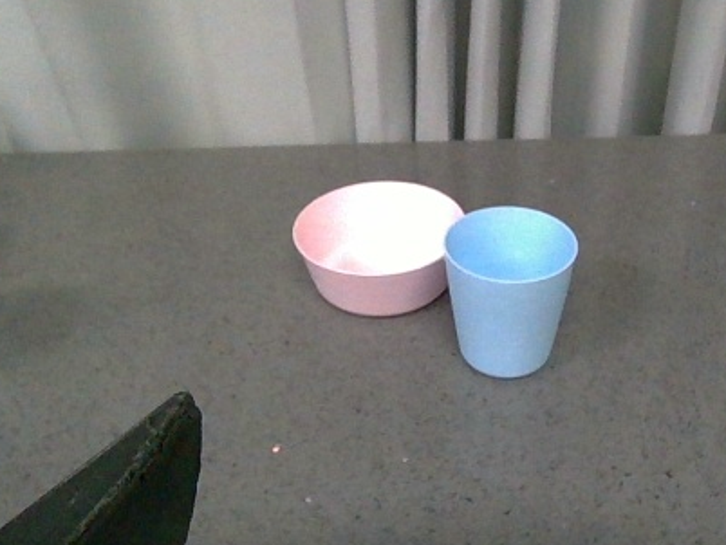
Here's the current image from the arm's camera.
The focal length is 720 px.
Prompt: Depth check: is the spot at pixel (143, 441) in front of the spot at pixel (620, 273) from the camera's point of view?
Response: yes

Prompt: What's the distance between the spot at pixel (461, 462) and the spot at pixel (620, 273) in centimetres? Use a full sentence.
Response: The 3D distance between the spot at pixel (461, 462) and the spot at pixel (620, 273) comes to 21.3 centimeters.

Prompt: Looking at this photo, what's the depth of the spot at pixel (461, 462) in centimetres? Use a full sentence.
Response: Seen from the camera, the spot at pixel (461, 462) lies at a depth of 38.8 centimeters.

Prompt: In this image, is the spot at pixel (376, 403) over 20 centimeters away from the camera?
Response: yes

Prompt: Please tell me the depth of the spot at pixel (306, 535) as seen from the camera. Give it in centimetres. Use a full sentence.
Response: The camera sees the spot at pixel (306, 535) at a depth of 36.0 centimeters.

